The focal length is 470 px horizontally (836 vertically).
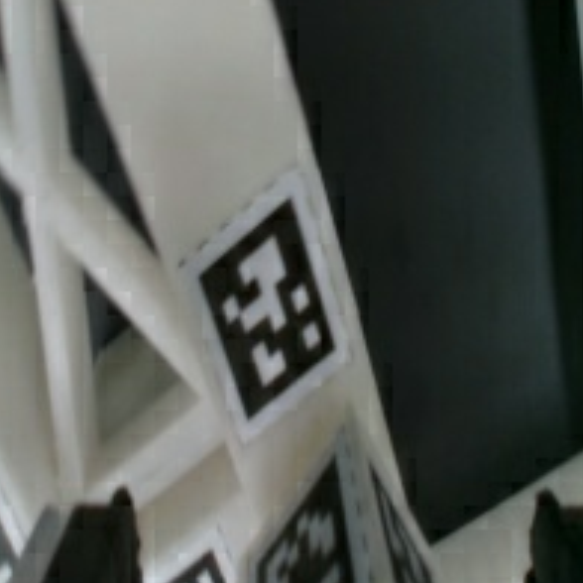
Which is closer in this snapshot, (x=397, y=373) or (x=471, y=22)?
(x=471, y=22)

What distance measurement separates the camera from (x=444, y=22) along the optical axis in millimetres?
179

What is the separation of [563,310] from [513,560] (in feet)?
0.218

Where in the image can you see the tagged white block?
[411, 539]

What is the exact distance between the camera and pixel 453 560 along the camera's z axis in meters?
0.218

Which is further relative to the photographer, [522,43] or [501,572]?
[501,572]

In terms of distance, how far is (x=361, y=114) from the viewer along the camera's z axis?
184mm

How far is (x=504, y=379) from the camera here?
21.4 centimetres

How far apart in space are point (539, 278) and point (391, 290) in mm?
66

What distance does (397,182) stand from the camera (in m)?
0.191

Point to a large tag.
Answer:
(272,307)

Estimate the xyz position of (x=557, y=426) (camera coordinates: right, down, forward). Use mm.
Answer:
(126, 36, 221)

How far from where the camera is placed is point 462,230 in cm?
19.7

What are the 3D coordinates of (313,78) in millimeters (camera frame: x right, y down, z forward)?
(9, -46, 180)

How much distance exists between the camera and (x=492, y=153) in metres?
0.191

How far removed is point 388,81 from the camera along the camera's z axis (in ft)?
0.598

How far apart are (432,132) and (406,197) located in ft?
0.059

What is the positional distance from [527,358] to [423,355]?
0.159 ft
